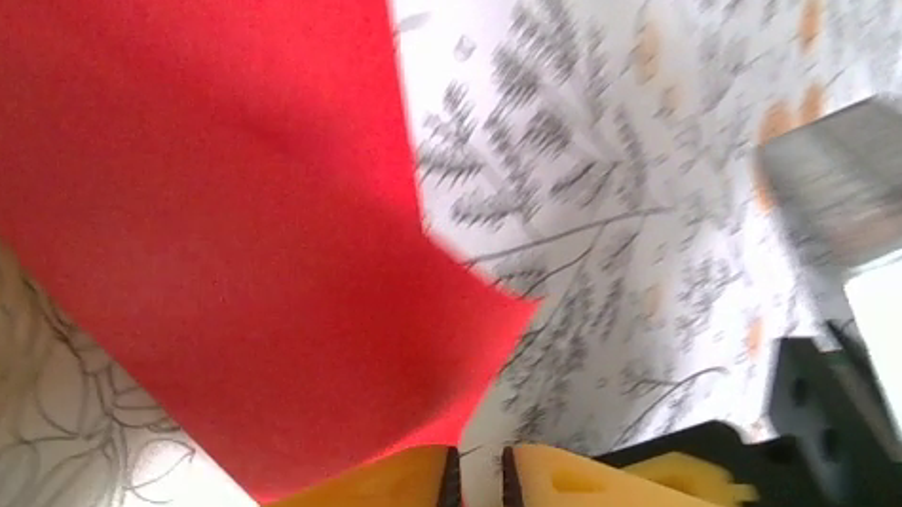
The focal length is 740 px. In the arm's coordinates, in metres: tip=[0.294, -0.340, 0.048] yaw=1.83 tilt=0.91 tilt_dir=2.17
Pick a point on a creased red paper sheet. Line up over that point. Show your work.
Creased red paper sheet: at (122, 25)
Where the gripper would land: (345, 418)
Gap right in the picture: about -0.025 m
Gap up in the picture: about 0.056 m
Picture right, in the arm's axes = (cos(yaw), sin(yaw)) = (cos(1.83), sin(1.83)) = (-0.256, 0.967)
Picture up, in the arm's axes = (-sin(yaw), cos(yaw)) = (-0.967, -0.256)
Move = gap right * picture right + gap up * picture up = -0.025 * (-0.256, 0.967) + 0.056 * (-0.967, -0.256) = (-0.048, -0.039) m
Goal = tip + move = (0.294, -0.340) + (-0.048, -0.039) = (0.246, -0.379) m
Length of the move = sqrt((-0.048)^2 + (-0.039)^2) = 0.062 m
Already lined up (within 0.02 m)? 0.062 >= 0.02, so no
